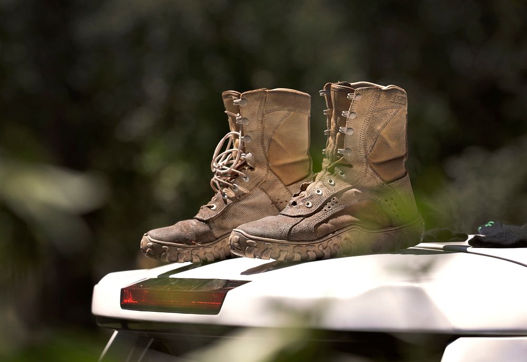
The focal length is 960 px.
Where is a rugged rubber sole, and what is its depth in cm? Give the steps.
Location: (330, 243)
Edge pixels: (231, 249), (422, 237)
Size in pixels = √((422 - 231)² + (249 - 237)²) = 191 px
Actual size ≈ 28.6 cm
Distance = focal length · actual size / size in pixels = 960 · 28.6 / 191 = 143.7 cm
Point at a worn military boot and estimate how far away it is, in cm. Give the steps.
Location: (347, 186)
Edge pixels: (296, 259), (406, 93)
Size in pixels = √((406 - 296)² + (259 - 93)²) = 199 px
Actual size ≈ 30.3 cm
Distance = focal length · actual size / size in pixels = 960 · 30.3 / 199 = 146.2 cm
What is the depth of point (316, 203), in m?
1.46
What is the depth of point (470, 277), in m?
1.22
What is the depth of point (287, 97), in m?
1.60
